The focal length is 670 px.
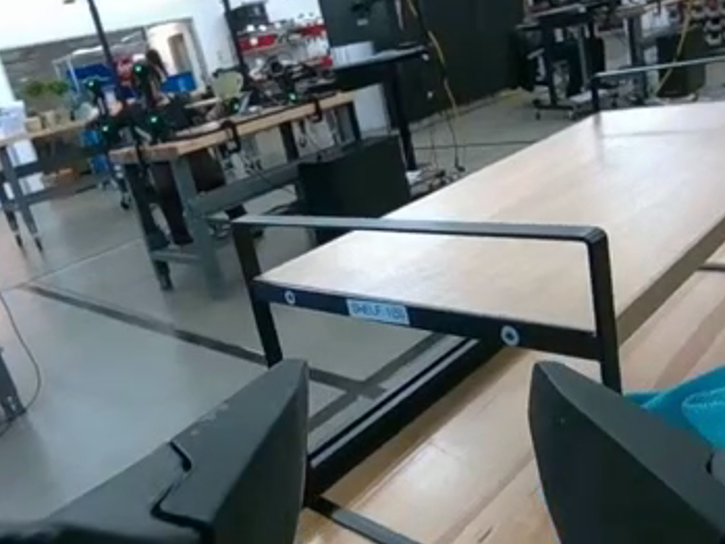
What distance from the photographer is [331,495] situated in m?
0.421

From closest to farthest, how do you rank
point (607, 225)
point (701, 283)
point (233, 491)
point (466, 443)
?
1. point (233, 491)
2. point (607, 225)
3. point (466, 443)
4. point (701, 283)

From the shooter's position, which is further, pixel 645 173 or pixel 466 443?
pixel 466 443

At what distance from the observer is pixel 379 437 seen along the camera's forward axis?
0.463 m

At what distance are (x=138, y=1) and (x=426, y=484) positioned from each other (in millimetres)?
4282

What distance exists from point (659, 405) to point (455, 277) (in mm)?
161

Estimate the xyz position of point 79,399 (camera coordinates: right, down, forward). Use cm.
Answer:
(-94.9, 43.0, 225.9)

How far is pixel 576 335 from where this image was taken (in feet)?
0.757

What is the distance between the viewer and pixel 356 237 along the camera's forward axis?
402mm

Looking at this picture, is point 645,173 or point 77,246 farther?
point 77,246

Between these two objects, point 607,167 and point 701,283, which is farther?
point 701,283

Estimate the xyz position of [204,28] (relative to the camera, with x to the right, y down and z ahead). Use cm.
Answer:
(-99.7, -154.1, 426.2)

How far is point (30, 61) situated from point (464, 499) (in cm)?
450.0

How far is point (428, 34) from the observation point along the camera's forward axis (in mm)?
4491

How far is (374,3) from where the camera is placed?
4079 mm

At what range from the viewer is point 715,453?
0.240ft

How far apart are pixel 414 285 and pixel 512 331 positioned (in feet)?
0.207

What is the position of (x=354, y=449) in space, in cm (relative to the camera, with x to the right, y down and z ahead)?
(-0.6, 11.9, 45.0)

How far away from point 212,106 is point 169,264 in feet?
2.978

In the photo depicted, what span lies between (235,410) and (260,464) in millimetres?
13

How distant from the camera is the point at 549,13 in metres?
4.623

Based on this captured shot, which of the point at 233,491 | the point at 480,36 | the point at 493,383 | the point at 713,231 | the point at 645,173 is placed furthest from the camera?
the point at 480,36

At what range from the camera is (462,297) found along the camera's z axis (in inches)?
11.03
